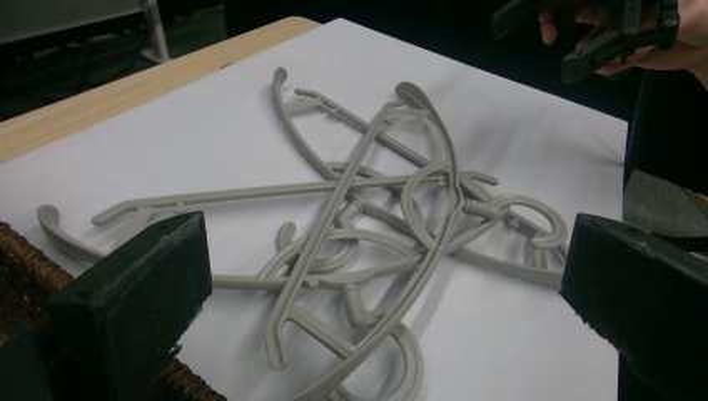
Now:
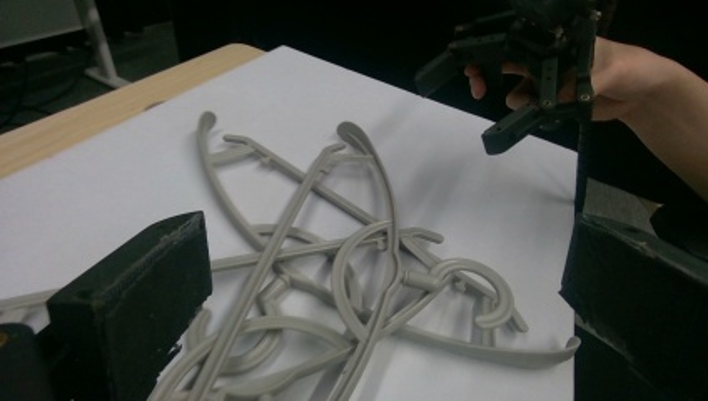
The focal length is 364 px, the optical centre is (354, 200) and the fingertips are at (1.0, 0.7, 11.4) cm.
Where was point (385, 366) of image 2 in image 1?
[447, 280]
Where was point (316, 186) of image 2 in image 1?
[380, 134]
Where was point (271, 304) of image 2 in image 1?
[347, 223]
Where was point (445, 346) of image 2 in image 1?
[500, 268]
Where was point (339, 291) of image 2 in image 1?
[409, 211]
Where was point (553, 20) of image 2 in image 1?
out of view
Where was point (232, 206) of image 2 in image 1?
[307, 146]
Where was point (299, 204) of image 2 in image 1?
[366, 148]
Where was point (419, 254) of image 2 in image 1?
[477, 192]
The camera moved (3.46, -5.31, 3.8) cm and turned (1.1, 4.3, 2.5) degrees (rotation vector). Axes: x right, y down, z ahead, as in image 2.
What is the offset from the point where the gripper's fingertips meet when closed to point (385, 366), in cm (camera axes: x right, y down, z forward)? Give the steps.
Same point in image 1: (447, 280)
Lens distortion: small
With the camera's turn undone = (447, 280) rotated by (-1.1, -4.3, -2.5) degrees = (422, 282)
Shift in y = 282 − 366 = -84 px
Pixels from centre = 282 − 200 = 82 px
Depth = (focal length × move down − pixels from centre × move ahead) ÷ shift = (364 × (-5.31) − 82 × 3.8) ÷ (-84) = (-1932.84 − 311.6) ÷ (-84) = -2244.44 ÷ (-84) = 26.7 cm
Right of the camera = (x − centre x) × depth ÷ focal length = (385 − 354) × 26.7 ÷ 364 = 2.3 cm
Down from the camera = (y − centre y) × depth ÷ focal length = (366 − 200) × 26.7 ÷ 364 = 12.2 cm
From the fingertips = (right, down, depth) − fingertips = (2.3, 12.2, 26.7) − (1.0, 0.7, 11.4) = (1.3, 11.5, 15.3) cm
Between the fingers? no
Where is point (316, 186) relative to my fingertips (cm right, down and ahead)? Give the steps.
Same point in image 1: (380, 134)
Lens distortion: small
With the camera's turn undone = (380, 134) rotated by (-1.1, -4.3, -2.5) degrees = (350, 141)
Shift in y = 141 − 186 = -45 px
Pixels from centre = 141 − 200 = -59 px
Depth = (focal length × move down − pixels from centre × move ahead) ÷ shift = (364 × (-5.31) − (-59) × 3.8) ÷ (-45) = (-1932.84 − (-224.2)) ÷ (-45) = -1708.64 ÷ (-45) = 38.0 cm
Right of the camera = (x − centre x) × depth ÷ focal length = (316 − 354) × 38.0 ÷ 364 = -4.0 cm
Down from the camera = (y − centre y) × depth ÷ focal length = (186 − 200) × 38.0 ÷ 364 = -1.5 cm
From the fingertips = (right, down, depth) − fingertips = (-4.0, -1.5, 38.0) − (1.0, 0.7, 11.4) = (-5.0, -2.2, 26.6) cm
Between the fingers? no
